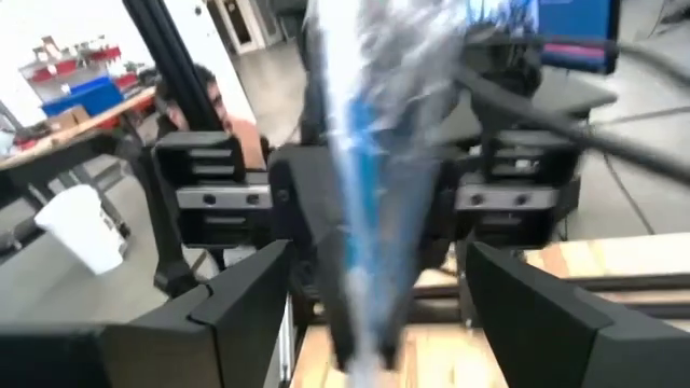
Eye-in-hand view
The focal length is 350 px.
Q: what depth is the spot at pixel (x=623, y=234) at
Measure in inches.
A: About 68.4 inches.
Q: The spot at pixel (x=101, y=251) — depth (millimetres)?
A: Depth: 2716 millimetres.
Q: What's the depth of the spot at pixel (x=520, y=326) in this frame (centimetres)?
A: 7.8 centimetres, roughly.
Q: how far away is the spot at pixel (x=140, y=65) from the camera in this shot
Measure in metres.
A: 4.297 metres from the camera.
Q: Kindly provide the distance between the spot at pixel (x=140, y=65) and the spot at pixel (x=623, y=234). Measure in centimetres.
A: That's roughly 502.6 centimetres.
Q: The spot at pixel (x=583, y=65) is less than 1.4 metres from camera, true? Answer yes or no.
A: yes
